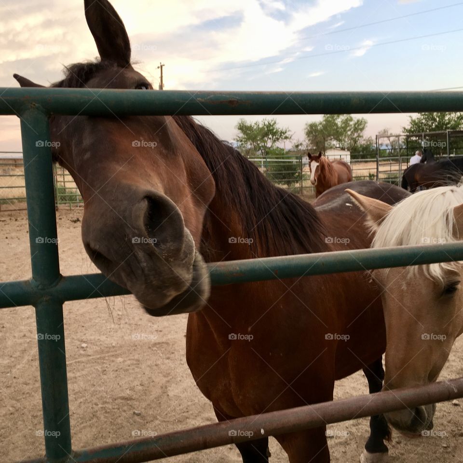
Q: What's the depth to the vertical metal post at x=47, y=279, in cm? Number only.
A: 156.2
